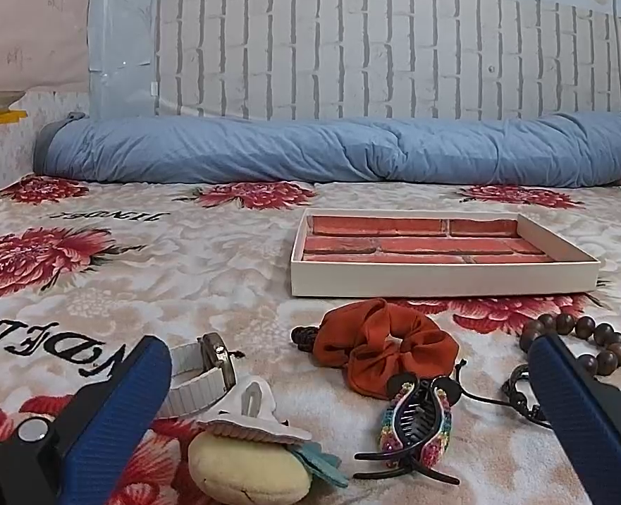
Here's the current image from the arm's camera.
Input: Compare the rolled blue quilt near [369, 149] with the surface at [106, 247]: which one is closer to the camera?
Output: The surface at [106, 247].
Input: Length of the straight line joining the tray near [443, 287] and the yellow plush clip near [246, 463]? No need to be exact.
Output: ~30 cm.
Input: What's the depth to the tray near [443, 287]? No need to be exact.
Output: ~41 cm.
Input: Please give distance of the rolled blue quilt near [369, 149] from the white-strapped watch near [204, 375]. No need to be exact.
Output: ~86 cm.
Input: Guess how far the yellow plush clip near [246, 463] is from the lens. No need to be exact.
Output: ~17 cm.
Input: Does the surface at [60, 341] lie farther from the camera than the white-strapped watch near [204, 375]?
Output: Yep.
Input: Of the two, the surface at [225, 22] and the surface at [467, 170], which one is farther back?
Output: The surface at [225, 22].
